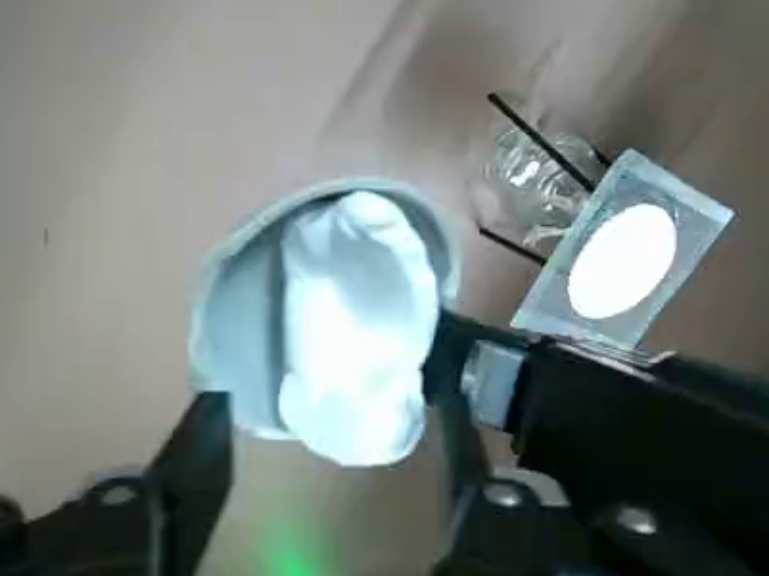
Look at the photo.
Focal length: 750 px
wrist camera vertical offset from the tool axis to the cup seen at column 229, row 275
Report lengths in centimeters.
Up by 2.5 cm
How deep is the cup seen at column 229, row 275 relative to the fingertips, in the gripper's pointing direction? Report lengths in centimeters.
~3.5 cm
If the end effector travels 0.9 cm straight along where it's pointed, does it stop short of the modeling clay sample seen at column 355, row 325? (Y/N)
Y
In the wrist-mounted camera's frame, is an up or a down shift needed to point at the modeling clay sample seen at column 355, row 325?
Up
Right or left: which way to slide the gripper toward the cup seen at column 229, row 275?
Left
